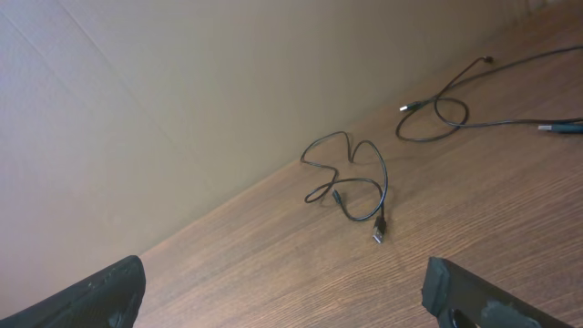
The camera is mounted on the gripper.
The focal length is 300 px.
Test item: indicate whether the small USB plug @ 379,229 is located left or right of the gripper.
Right
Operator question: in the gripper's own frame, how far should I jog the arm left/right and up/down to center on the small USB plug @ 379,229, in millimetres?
102 mm to the right and 137 mm down
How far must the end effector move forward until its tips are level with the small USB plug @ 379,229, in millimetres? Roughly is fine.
203 mm
